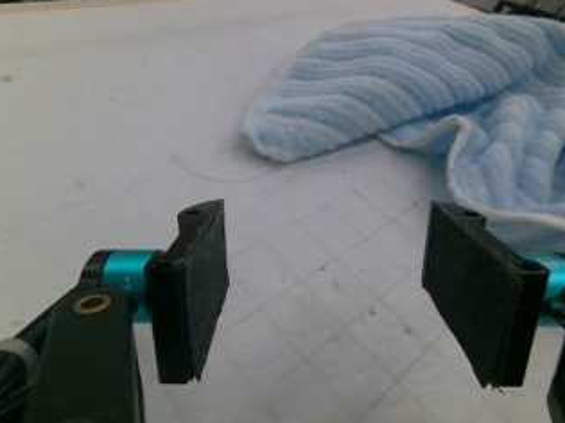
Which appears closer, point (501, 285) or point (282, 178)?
point (501, 285)

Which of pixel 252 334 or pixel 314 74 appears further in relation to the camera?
pixel 314 74

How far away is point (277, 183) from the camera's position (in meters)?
0.189

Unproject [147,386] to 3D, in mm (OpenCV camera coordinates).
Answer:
(-40, 51, 115)

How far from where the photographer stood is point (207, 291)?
3.24 inches

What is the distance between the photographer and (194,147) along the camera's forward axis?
19.9cm

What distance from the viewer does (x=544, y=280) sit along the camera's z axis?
0.067m

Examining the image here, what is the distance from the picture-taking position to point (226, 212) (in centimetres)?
17.0

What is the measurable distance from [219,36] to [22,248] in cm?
22.5

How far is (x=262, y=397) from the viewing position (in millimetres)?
117

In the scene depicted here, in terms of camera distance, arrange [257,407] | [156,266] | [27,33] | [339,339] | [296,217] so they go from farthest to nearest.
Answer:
[27,33] → [296,217] → [339,339] → [257,407] → [156,266]

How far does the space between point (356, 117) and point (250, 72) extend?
0.095 m

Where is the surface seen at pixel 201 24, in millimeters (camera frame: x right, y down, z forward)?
(-66, -153, 317)

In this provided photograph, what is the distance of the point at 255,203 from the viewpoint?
177 mm

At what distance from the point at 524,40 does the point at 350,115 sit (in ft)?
0.380

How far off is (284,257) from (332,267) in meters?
0.020

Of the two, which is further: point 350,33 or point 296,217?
point 350,33

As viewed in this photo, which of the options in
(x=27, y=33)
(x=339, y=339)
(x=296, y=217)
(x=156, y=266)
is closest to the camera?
(x=156, y=266)

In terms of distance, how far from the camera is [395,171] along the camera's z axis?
21.2 centimetres

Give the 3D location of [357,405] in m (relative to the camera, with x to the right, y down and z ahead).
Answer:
(0.023, 0.060, 0.120)

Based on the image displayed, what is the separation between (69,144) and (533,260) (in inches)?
7.55

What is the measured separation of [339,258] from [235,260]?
4.3 cm

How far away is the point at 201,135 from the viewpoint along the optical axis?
0.681 feet
